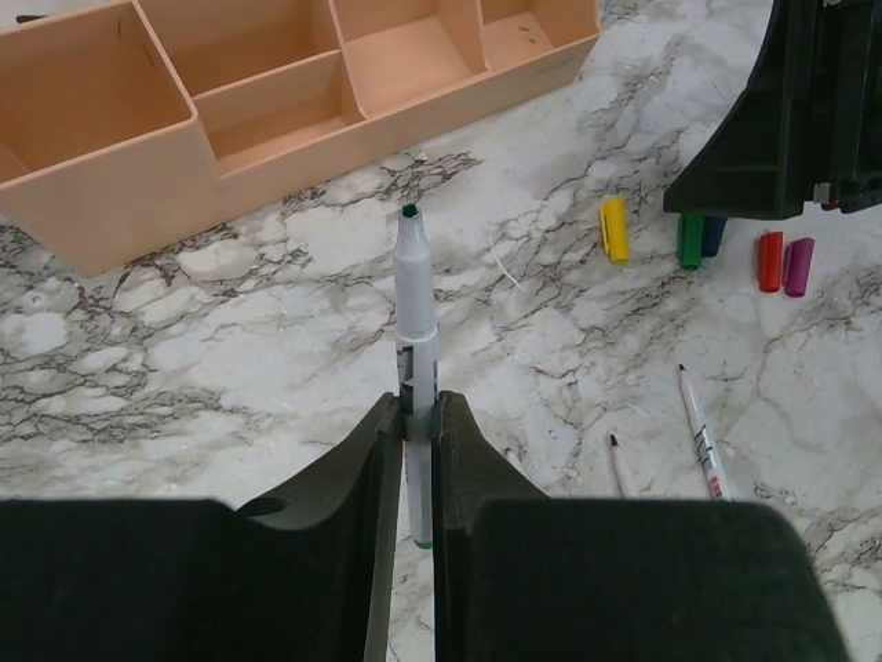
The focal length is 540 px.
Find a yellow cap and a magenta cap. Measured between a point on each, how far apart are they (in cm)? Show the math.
Yellow cap: pixel (613, 228), depth: about 33.3 cm
Magenta cap: pixel (797, 255), depth: about 35.5 cm
Offset in the image plane: about 13.0 cm
Depth offset = 35.5 - 33.3 = 2.2 cm
Straight-line distance = sqrt(offset in the image plane^2 + depth offset^2) = sqrt(13.0^2 + 2.2^2) = 13.2 cm
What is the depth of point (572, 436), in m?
0.304
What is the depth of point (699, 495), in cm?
30.9
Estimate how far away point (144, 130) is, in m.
0.285
